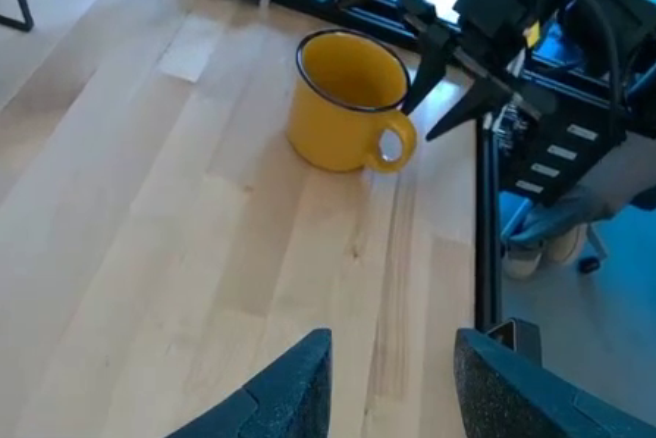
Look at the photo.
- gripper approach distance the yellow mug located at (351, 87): 44.5 cm.
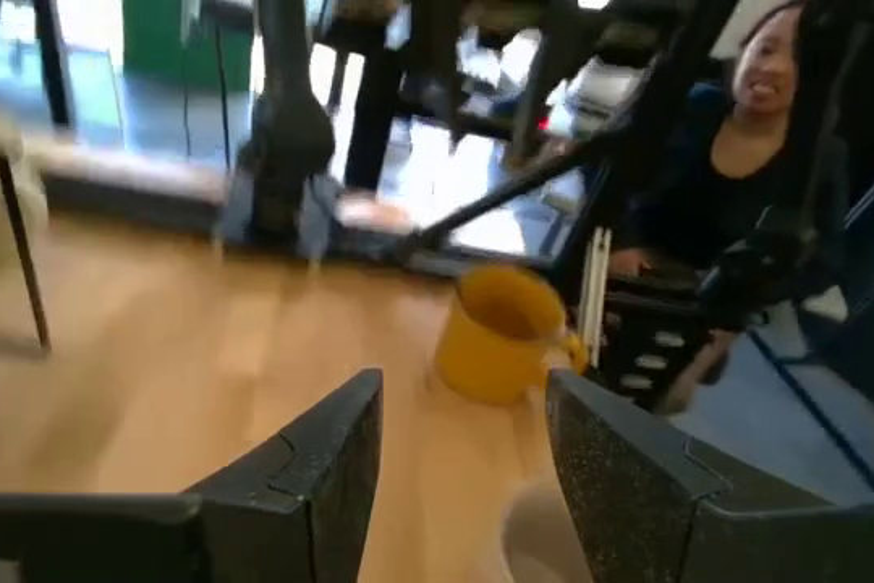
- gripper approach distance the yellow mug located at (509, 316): 40.1 cm.
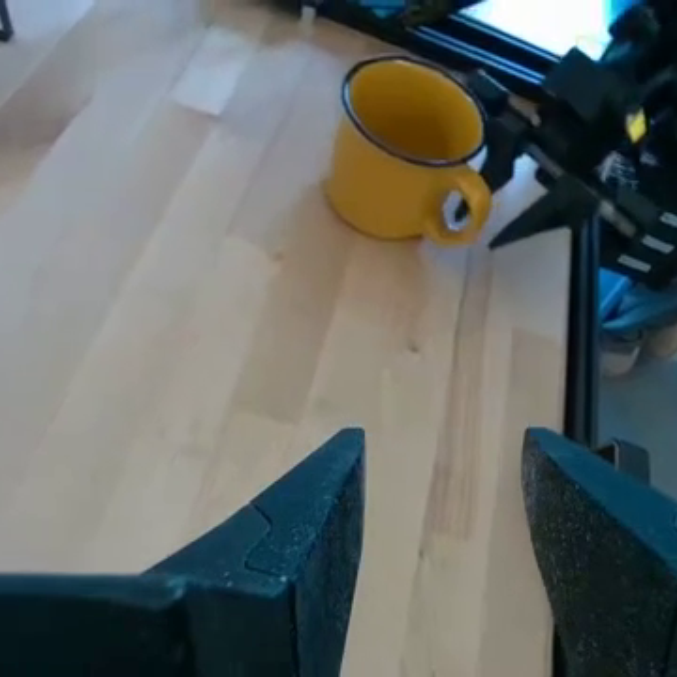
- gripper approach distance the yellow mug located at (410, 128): 43.2 cm.
